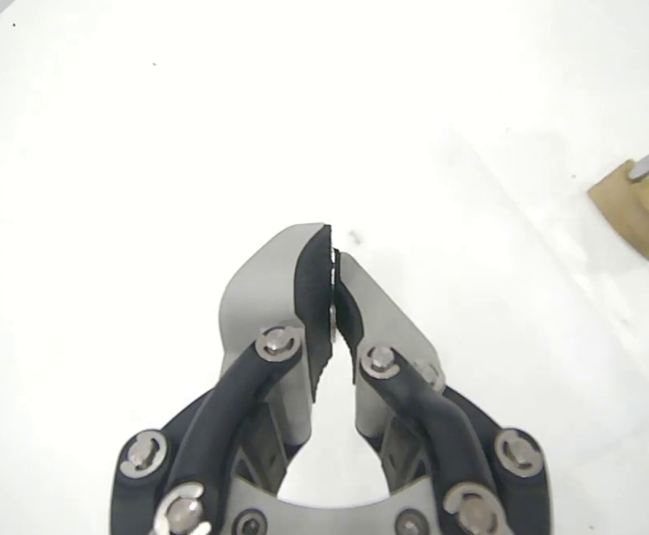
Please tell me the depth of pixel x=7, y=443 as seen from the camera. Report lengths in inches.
The depth is 9.2 inches.
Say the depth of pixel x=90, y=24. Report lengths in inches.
Depth: 10.8 inches.
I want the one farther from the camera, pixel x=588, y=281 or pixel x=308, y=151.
Pixel x=308, y=151 is further.
